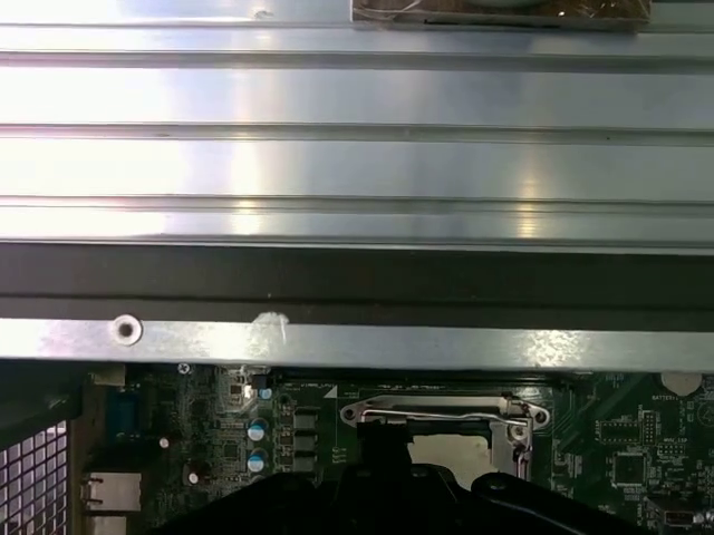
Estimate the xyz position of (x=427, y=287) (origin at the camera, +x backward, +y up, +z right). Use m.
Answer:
(-0.070, -0.002, 0.011)

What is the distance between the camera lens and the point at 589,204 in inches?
9.32

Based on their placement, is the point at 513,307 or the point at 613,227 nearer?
the point at 513,307

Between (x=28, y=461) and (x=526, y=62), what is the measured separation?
0.965 ft

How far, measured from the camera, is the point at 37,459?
0.551 feet

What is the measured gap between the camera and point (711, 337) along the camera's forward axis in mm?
70

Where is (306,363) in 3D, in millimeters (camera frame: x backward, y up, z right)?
(-71, -15, -8)

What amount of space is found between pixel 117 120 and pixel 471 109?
19.1 centimetres

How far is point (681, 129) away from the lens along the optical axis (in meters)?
0.236

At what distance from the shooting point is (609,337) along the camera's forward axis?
70 millimetres

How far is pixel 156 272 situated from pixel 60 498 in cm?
17.1

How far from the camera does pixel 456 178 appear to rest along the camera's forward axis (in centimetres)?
24.0

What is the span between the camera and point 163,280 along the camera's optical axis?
0.229 feet

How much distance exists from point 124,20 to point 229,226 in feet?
0.414

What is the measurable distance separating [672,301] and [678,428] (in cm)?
20.2

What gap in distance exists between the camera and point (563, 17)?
0.763ft

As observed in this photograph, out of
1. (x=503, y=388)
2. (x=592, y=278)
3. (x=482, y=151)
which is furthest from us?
(x=482, y=151)

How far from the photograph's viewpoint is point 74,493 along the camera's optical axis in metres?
0.187

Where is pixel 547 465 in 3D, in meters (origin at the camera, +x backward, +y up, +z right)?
(-0.221, -0.097, 0.096)

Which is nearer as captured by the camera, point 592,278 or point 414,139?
point 592,278

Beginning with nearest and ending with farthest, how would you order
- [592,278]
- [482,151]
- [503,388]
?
[592,278], [503,388], [482,151]

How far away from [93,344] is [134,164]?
0.195m

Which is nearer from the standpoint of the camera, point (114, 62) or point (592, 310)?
point (592, 310)
